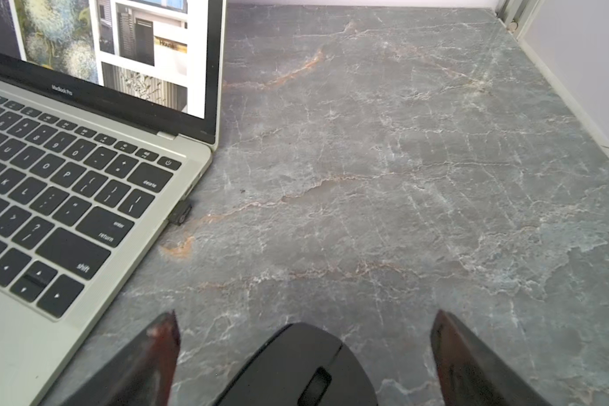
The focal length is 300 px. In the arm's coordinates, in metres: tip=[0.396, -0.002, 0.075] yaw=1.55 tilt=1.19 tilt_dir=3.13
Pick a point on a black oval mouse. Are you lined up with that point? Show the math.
Black oval mouse: at (302, 390)
Spot straight below the gripper: (305, 359)
Gap right in the picture ~ -0.001 m
Gap up in the picture ~ -0.010 m
Picture right, in the arm's axes = (cos(yaw), sin(yaw)) = (cos(1.55), sin(1.55)) = (0.021, 1.000)
Picture up, in the arm's axes = (-sin(yaw), cos(yaw)) = (-1.000, 0.021)
Move = gap right * picture right + gap up * picture up = -0.001 * (0.021, 1.000) + (-0.010) * (-1.000, 0.021) = (0.010, -0.001) m
New position = tip + move = (0.396, -0.002) + (0.010, -0.001) = (0.406, -0.003) m
Distance to move = sqrt(0.010**2 + (-0.001)**2) = 0.010 m
Lined up (within 0.02 m)? 0.010 < 0.02, so yes
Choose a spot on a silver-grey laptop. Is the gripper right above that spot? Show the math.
Silver-grey laptop: at (50, 135)
Spot straight below the gripper: (305, 359)
Gap right in the picture ~ -0.189 m
Gap up in the picture ~ 0.132 m
Picture right, in the arm's axes = (cos(yaw), sin(yaw)) = (cos(1.55), sin(1.55)) = (0.021, 1.000)
Picture up, in the arm's axes = (-sin(yaw), cos(yaw)) = (-1.000, 0.021)
Move = gap right * picture right + gap up * picture up = -0.189 * (0.021, 1.000) + 0.132 * (-1.000, 0.021) = (-0.136, -0.186) m
New position = tip + move = (0.396, -0.002) + (-0.136, -0.186) = (0.260, -0.188) m
Distance to move = sqrt((-0.136)**2 + (-0.186)**2) = 0.230 m
Lined up (within 0.02 m)? 0.230 >= 0.02, so no
